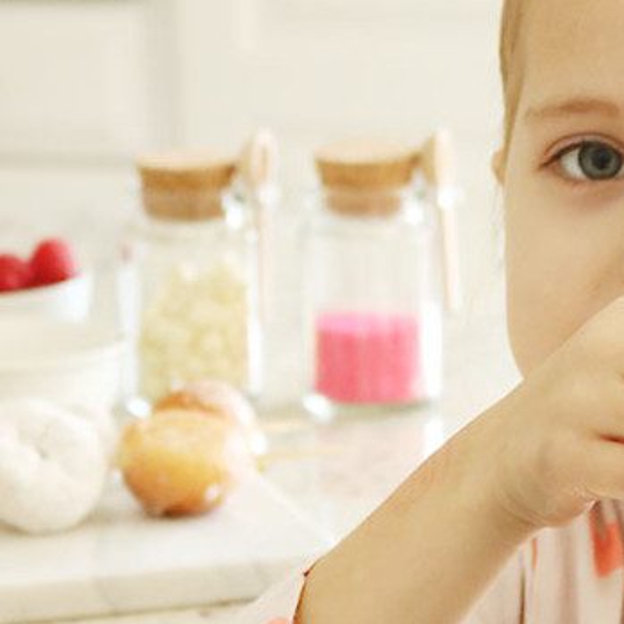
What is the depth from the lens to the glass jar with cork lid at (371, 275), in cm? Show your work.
Opposite edges: (382, 151), (382, 412)
Physical size across the line of sight ≈ 18.0 cm
Size in pixels = 412 − 151 = 261 px
Focal length ≈ 2210 px
Distance from the camera = focal length × physical size / size in pixels = 2210 × 18.0 / 261 = 152.4 cm
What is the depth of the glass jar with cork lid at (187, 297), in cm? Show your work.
Opposite edges: (189, 161), (187, 391)
Physical size across the line of sight ≈ 15.5 cm
Size in pixels = √((189 − 187)² + (391 − 161)²) = 230 px
Distance from the camera = focal length × physical size / size in pixels = 2210 × 15.5 / 230 = 148.9 cm
